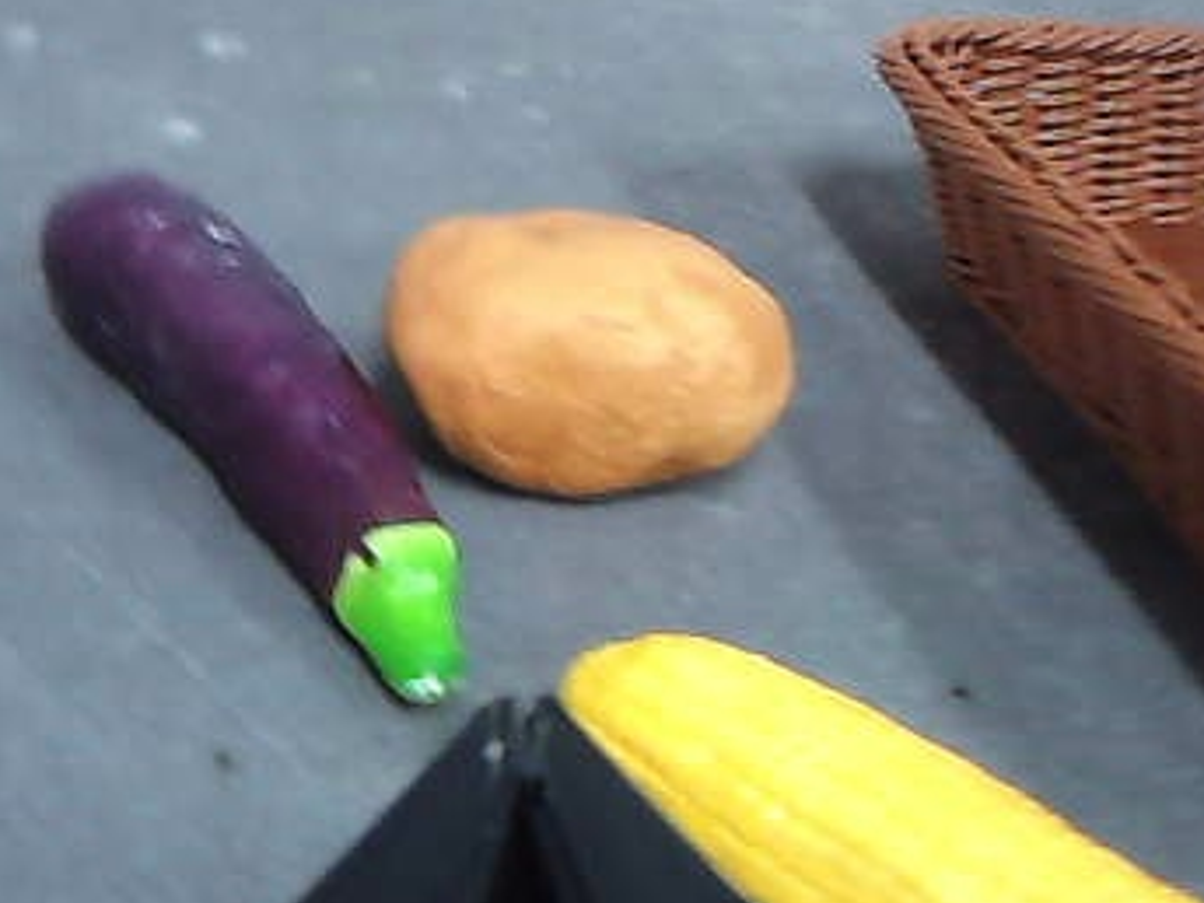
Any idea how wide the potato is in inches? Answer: 2.5
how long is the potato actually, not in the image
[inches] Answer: 3.5
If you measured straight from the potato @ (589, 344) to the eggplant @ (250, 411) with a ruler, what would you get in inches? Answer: 2.8
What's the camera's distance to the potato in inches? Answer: 12.8
